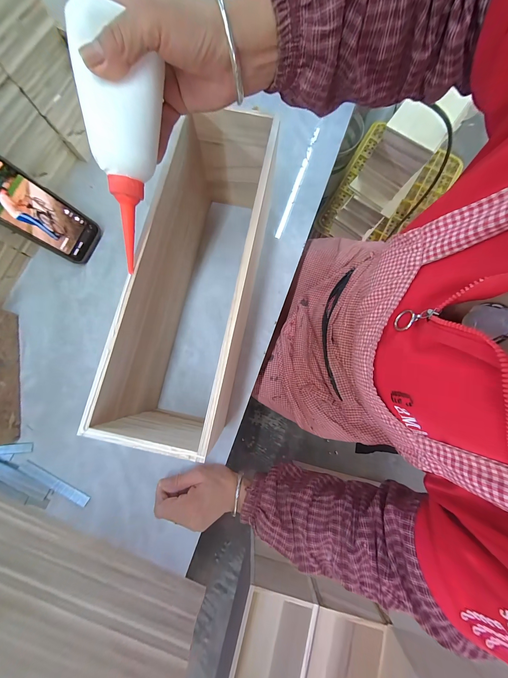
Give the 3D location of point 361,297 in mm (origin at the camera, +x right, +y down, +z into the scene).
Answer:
(126, -49, 266)

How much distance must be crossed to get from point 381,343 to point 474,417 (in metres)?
0.082

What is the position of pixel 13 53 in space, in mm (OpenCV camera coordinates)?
(-318, -378, 301)

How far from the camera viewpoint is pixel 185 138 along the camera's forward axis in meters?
0.278

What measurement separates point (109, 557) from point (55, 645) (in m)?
0.101

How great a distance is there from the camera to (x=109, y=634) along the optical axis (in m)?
0.231

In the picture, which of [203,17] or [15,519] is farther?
[15,519]

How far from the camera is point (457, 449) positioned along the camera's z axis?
170 millimetres

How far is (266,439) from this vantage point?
1018 mm

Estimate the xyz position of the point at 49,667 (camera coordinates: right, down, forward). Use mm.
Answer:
(-175, 281, 195)

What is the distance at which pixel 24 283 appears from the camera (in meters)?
0.390

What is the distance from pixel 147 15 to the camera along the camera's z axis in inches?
5.99

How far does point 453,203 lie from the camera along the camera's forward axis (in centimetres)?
19.6

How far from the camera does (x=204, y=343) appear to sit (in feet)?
1.273

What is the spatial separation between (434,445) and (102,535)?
1.427 ft

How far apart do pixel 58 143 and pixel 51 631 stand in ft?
2.172

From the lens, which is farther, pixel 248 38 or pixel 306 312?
pixel 306 312

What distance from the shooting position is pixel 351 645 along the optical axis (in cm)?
70.0

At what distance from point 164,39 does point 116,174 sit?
0.096m

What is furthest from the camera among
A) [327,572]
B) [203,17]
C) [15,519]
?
[15,519]

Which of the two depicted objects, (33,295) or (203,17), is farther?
(33,295)

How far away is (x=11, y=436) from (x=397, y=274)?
55.7 centimetres

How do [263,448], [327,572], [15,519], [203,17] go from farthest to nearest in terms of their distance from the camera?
[263,448] > [15,519] > [327,572] > [203,17]
